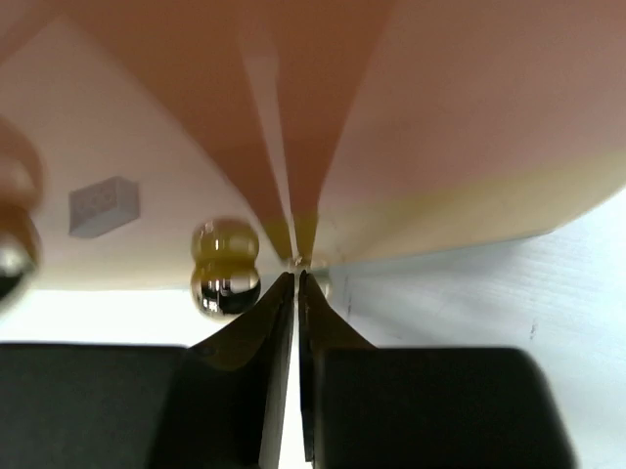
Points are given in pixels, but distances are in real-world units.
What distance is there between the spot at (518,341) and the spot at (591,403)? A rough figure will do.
4cm
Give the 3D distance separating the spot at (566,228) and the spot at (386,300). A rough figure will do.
11cm
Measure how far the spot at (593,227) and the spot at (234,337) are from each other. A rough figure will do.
20cm
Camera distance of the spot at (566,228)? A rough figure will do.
20cm
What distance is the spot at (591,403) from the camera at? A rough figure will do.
19cm
